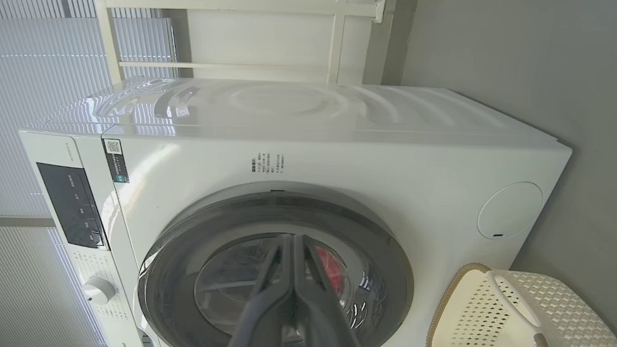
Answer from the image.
[INFO] the point at (526, 320) depth: 37.9 cm
[INFO] distance the point at (526, 320) to the point at (49, 345): 225.2 cm
[INFO] how much farther the point at (443, 276) is than the point at (153, 140): 16.2 cm
